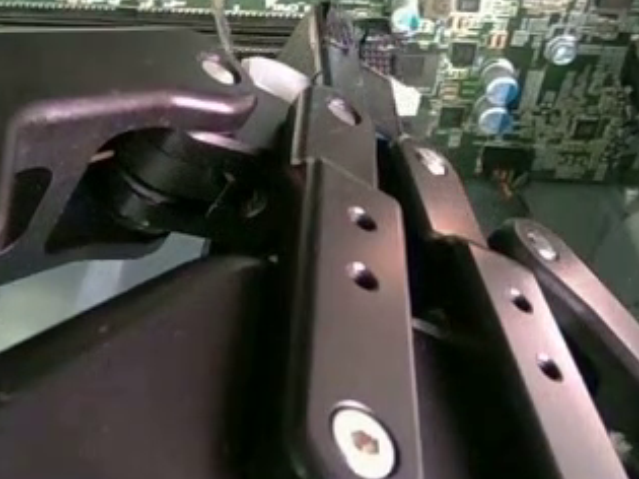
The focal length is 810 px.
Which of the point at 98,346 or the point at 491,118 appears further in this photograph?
the point at 491,118

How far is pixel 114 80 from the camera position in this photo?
103 millimetres

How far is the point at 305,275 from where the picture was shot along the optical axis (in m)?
0.087

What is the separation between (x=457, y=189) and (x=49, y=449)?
0.092 m

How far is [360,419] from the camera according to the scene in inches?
2.85

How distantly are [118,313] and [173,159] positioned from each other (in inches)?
1.57

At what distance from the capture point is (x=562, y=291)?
12.1cm

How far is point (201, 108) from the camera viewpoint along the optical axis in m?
0.112

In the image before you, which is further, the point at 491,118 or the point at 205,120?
the point at 491,118

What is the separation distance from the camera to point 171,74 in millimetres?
111

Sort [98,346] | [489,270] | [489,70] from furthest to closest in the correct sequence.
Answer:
[489,70]
[489,270]
[98,346]

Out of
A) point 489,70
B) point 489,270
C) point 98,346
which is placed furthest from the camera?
point 489,70

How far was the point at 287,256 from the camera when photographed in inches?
3.72

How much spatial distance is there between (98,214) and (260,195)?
24 millimetres

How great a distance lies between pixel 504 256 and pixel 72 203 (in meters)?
0.062

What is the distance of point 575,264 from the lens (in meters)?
0.132

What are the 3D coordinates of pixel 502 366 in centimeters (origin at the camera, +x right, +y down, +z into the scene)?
(2.1, 1.4, 9.3)

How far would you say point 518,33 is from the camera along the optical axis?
0.207 meters

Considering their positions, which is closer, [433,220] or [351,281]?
[351,281]

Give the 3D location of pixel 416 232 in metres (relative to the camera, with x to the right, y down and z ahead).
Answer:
(0.014, -0.001, 0.120)

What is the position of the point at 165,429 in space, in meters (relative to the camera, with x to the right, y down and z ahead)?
(-0.014, 0.017, 0.070)

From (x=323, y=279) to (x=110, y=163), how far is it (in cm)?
4.3
